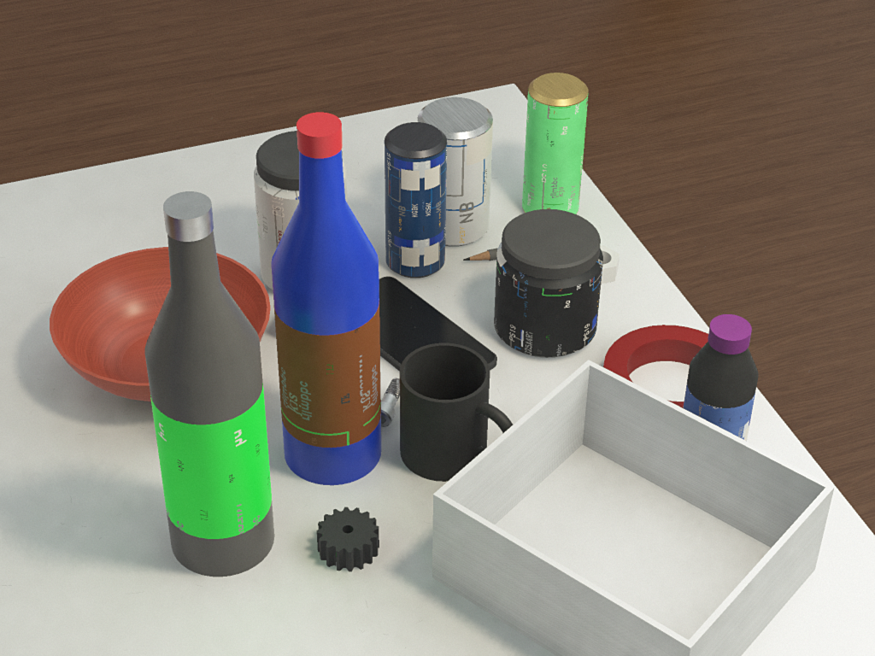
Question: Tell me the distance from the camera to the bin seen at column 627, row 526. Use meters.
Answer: 1.22

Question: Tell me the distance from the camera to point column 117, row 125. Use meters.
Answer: 3.19

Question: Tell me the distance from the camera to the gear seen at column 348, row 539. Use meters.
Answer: 1.18

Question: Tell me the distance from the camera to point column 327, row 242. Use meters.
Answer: 1.12

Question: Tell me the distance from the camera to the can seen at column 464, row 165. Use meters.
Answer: 1.43

